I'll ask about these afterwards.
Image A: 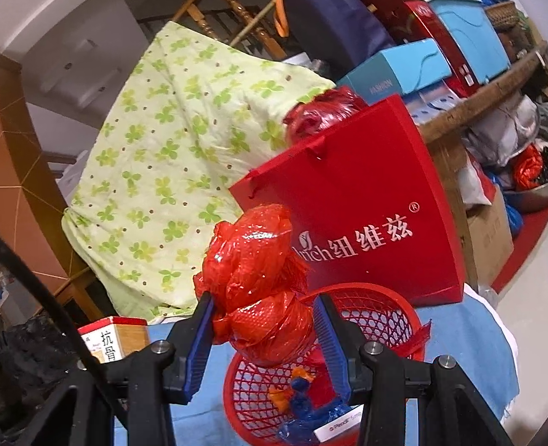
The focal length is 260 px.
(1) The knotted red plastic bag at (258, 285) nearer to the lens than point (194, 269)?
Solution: yes
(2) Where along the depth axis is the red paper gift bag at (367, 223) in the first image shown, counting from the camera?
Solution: 0.333 m
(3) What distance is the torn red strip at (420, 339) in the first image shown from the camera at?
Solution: 0.187 m
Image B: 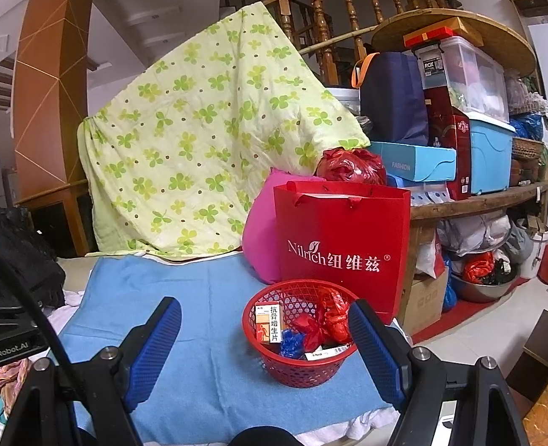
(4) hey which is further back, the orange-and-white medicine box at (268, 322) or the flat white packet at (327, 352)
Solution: the orange-and-white medicine box
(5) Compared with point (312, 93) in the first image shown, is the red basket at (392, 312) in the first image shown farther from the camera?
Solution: no
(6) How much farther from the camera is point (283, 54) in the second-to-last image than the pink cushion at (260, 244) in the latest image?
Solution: 0.403 m
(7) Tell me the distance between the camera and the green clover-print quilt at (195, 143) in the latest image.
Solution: 1.274 m
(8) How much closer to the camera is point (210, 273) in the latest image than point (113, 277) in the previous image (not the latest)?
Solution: 0.203 m
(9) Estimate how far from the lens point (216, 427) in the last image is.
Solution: 0.350 m
